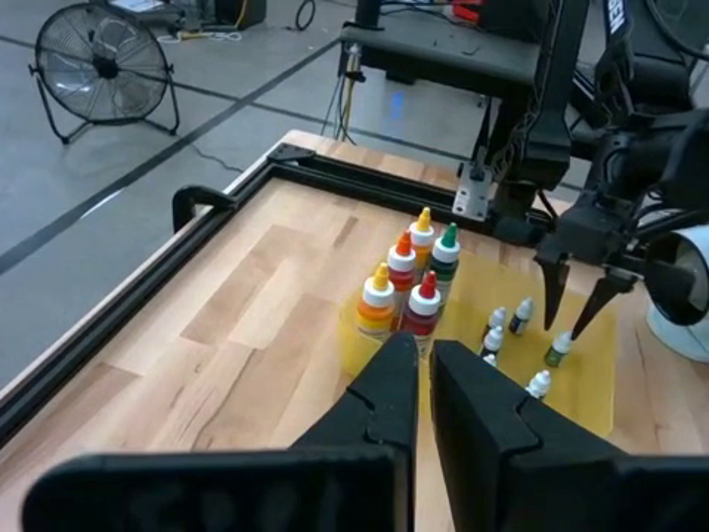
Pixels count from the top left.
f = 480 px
What distance separates the surface at (536, 40) from the camera in cm?
=> Around 109.9 centimetres
Is the surface at (197, 390) nearer than 20 centimetres to the camera or not?
=> No
Which of the surface at (118, 365) and the surface at (321, 489) is at the greater distance from the camera?
=> The surface at (118, 365)
Camera distance of the surface at (176, 254) in cm?
=> Around 56.4 centimetres
